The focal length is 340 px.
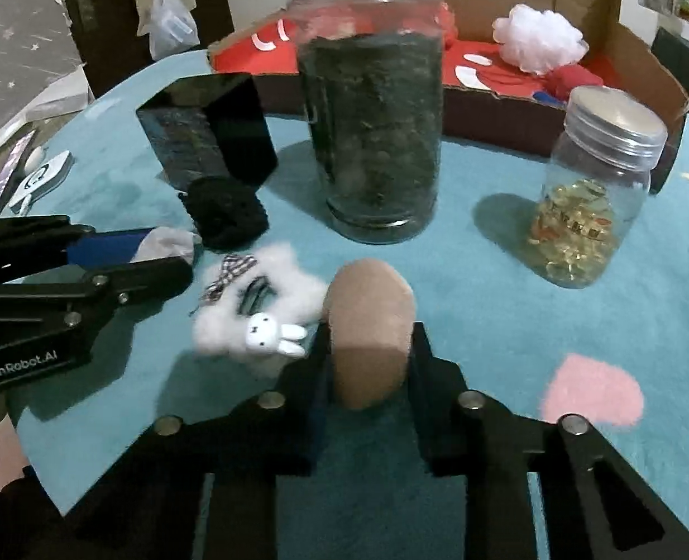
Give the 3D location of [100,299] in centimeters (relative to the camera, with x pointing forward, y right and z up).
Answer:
(10.9, -9.4, -1.0)

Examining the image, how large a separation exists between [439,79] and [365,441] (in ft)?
0.433

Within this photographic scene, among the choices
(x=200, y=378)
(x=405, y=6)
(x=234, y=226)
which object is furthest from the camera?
(x=234, y=226)

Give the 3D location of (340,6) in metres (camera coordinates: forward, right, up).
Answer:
(0.079, -0.003, 0.080)

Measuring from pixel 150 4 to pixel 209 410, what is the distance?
1478mm

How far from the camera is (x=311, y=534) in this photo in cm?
9.0

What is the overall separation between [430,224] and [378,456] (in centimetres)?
10.8

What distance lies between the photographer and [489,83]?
0.811 ft

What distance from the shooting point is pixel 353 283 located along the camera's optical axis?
0.118m

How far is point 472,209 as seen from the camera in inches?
6.49

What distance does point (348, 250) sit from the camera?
160 millimetres

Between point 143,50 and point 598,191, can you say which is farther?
point 143,50

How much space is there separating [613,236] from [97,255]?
9.10 inches

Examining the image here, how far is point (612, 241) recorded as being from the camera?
10.7 cm

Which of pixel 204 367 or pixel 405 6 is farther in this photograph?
pixel 204 367

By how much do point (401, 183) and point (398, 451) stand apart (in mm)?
101

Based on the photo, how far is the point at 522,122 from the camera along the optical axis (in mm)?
164

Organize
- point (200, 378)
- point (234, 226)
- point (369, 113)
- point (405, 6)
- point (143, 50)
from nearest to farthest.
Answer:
point (405, 6), point (369, 113), point (200, 378), point (234, 226), point (143, 50)

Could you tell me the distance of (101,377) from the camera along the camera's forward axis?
13.1 cm

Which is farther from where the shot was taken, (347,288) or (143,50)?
(143,50)

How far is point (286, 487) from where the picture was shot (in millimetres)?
101

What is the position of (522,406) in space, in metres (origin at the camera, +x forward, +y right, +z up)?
(0.105, 0.062, -0.046)

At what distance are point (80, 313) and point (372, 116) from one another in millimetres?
127
